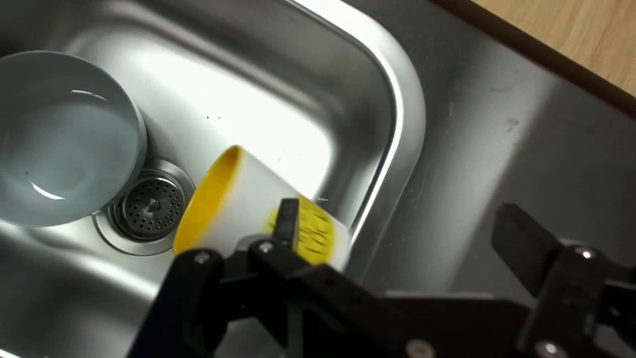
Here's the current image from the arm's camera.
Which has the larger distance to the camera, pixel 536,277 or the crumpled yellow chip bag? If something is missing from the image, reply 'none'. none
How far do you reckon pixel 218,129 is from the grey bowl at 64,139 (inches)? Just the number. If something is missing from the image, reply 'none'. 6.8
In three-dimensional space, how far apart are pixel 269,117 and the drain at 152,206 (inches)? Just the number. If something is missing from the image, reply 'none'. 6.8
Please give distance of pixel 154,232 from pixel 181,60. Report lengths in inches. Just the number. 8.2
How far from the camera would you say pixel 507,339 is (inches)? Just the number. 3.2
